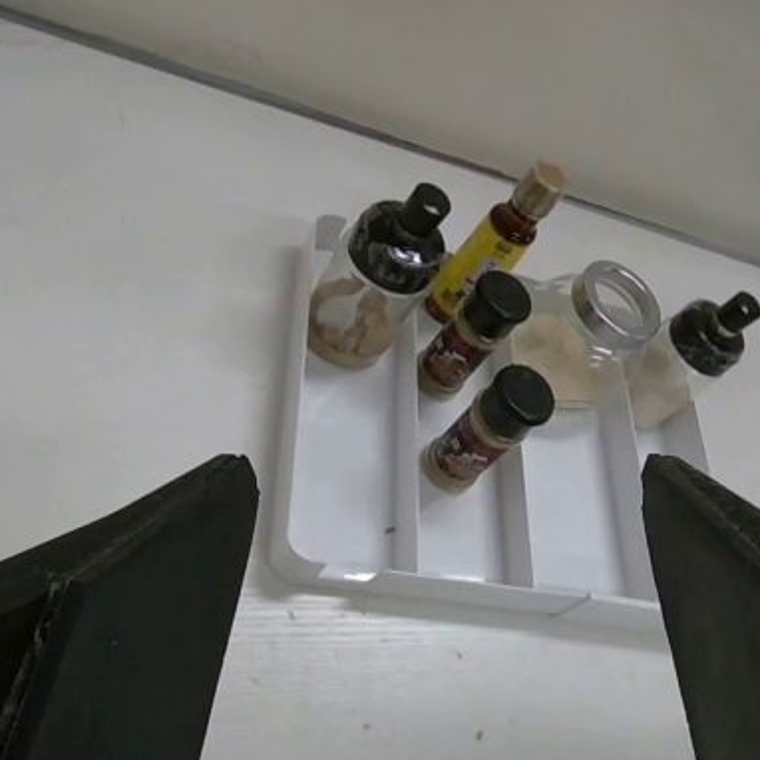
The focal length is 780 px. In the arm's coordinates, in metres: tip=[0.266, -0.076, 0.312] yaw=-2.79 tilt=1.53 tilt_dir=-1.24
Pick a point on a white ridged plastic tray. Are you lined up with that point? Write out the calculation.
White ridged plastic tray: at (544, 538)
Where the gripper would land if lowered straight down: (158, 754)
Offset right in the picture ~ 0.226 m
Offset up in the picture ~ 0.160 m
Picture right, in the arm's axes = (cos(yaw), sin(yaw)) = (cos(-2.79), sin(-2.79)) = (-0.939, -0.344)
Picture up, in the arm's axes = (-sin(yaw), cos(yaw)) = (0.344, -0.939)
Move = offset right * picture right + offset up * picture up = 0.226 * (-0.939, -0.344) + 0.160 * (0.344, -0.939) = (-0.157, -0.228) m
Target = tip + move = (0.266, -0.076) + (-0.157, -0.228) = (0.109, -0.304) m
Length of the move = sqrt((-0.157)**2 + (-0.228)**2) = 0.277 m
Lined up (within 0.02 m)? 0.277 >= 0.02, so no
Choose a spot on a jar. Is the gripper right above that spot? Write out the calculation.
Jar: at (593, 315)
Where the gripper would land if lowered straight down: (158, 754)
Offset right in the picture ~ 0.208 m
Offset up in the picture ~ 0.279 m
Picture right, in the arm's axes = (cos(yaw), sin(yaw)) = (cos(-2.79), sin(-2.79)) = (-0.939, -0.344)
Picture up, in the arm's axes = (-sin(yaw), cos(yaw)) = (0.344, -0.939)
Move = offset right * picture right + offset up * picture up = 0.208 * (-0.939, -0.344) + 0.279 * (0.344, -0.939) = (-0.099, -0.334) m
Target = tip + move = (0.266, -0.076) + (-0.099, -0.334) = (0.167, -0.410) m
Length of the move = sqrt((-0.099)**2 + (-0.334)**2) = 0.348 m
Lined up (within 0.02 m)? 0.348 >= 0.02, so no
